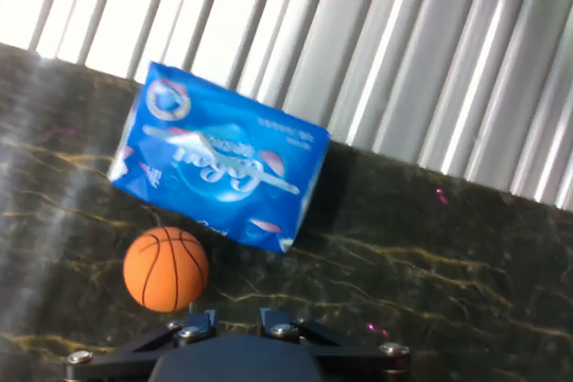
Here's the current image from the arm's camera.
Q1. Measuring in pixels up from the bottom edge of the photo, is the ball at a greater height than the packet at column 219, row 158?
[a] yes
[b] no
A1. b

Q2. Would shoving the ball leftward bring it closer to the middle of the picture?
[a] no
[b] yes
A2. a

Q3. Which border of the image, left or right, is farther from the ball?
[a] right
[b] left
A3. a

